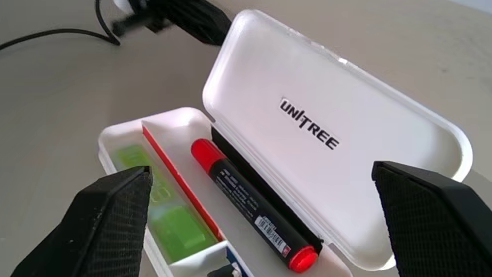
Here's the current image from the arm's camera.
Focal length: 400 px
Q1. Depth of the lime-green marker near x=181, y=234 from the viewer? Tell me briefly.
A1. The camera is 9.8 in from the lime-green marker near x=181, y=234.

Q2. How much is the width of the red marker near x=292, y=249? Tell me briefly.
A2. Somewhere near 0.7 in.

